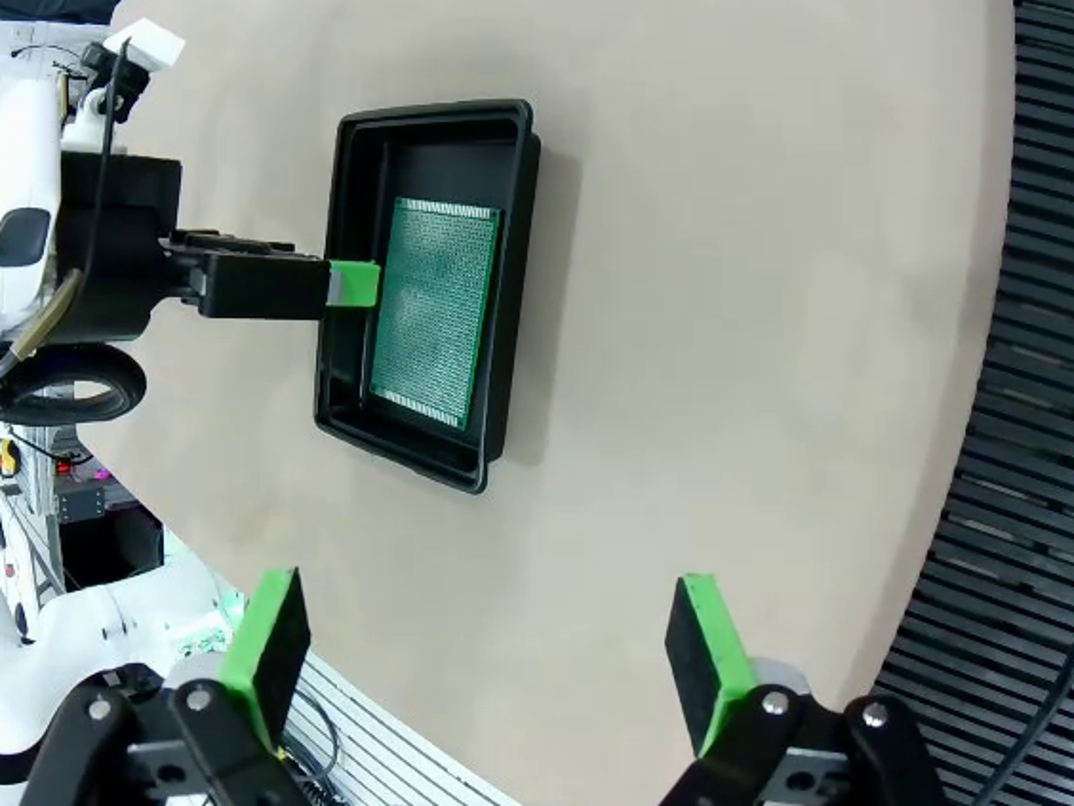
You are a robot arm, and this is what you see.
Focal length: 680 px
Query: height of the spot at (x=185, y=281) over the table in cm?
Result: The spot at (x=185, y=281) is 13.7 centimeters above the table.
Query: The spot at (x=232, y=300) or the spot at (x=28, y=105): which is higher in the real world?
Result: The one that's higher is the spot at (x=28, y=105).
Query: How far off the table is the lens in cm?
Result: The lens's height over the table is 28.0 centimeters.
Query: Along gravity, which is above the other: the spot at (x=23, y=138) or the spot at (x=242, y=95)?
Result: The one that's higher is the spot at (x=23, y=138).
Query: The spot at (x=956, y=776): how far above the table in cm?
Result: The spot at (x=956, y=776) is 2.3 centimeters above the table.
